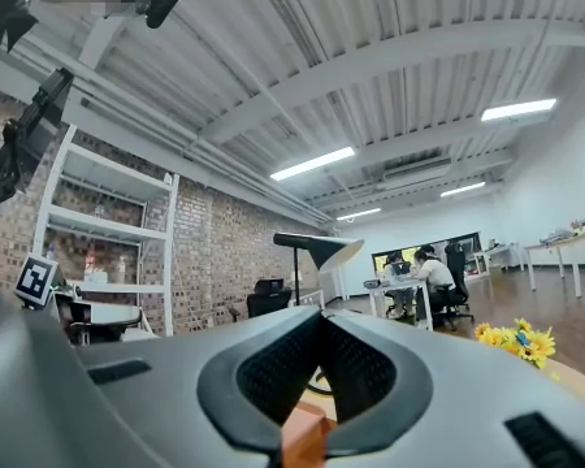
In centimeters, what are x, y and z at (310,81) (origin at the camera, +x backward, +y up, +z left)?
(-150.2, 142.8, -12.7)

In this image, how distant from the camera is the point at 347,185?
4.187 meters

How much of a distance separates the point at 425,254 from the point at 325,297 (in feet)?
10.261

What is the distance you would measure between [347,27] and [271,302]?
2.725m

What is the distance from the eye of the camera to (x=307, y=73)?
1498mm

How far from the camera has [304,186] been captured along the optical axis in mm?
4040

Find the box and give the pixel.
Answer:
(303, 449)

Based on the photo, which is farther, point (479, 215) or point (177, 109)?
point (479, 215)

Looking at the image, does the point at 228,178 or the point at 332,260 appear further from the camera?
the point at 228,178

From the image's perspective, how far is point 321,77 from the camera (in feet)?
4.733

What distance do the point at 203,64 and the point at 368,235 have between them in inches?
197.10

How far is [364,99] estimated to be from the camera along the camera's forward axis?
192.8cm

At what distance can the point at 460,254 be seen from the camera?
2051mm

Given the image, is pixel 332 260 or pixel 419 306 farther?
pixel 419 306

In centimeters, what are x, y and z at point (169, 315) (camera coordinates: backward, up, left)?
(-144.0, -66.2, 98.7)

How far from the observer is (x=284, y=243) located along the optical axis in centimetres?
67.3

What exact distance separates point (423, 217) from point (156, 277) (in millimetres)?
5386

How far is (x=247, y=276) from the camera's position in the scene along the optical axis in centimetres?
307.5
